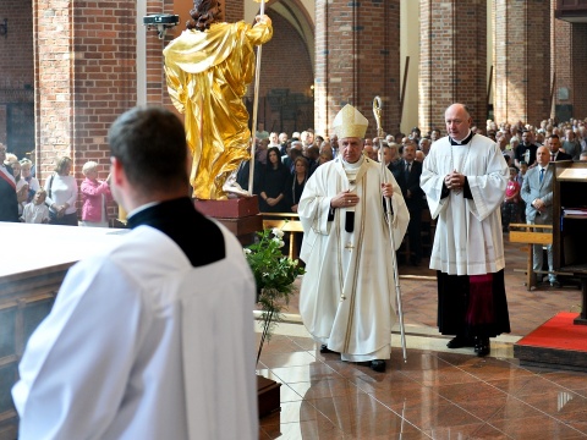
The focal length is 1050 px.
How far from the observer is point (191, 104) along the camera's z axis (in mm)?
7486

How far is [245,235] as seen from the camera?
296 inches

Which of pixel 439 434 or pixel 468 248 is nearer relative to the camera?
pixel 439 434

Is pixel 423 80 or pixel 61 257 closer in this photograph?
pixel 61 257

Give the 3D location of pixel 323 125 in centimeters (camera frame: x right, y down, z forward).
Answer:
(48, -152, 1674)

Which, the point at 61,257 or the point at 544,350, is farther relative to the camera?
the point at 544,350

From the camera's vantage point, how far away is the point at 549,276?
11.4 meters

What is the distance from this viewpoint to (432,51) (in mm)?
20209

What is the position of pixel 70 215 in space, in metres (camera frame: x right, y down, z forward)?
(-2.12, -0.04, 9.97)

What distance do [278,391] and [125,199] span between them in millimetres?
3873

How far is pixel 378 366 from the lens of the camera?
23.8ft

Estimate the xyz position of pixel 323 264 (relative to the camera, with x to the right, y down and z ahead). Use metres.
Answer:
(0.22, 0.32, 7.59)

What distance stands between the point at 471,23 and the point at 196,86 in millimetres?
13702

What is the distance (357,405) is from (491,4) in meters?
24.9

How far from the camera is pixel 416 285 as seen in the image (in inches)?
436

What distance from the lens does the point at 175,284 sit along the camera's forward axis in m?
2.57

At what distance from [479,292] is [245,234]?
5.96 feet

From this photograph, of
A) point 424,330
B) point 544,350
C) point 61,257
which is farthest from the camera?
point 424,330

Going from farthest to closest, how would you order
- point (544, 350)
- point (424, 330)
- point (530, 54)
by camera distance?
point (530, 54), point (424, 330), point (544, 350)

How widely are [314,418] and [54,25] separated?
5697 millimetres

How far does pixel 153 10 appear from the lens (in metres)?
10.9

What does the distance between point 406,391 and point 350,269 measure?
107 cm

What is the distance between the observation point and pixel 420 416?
6.21 metres
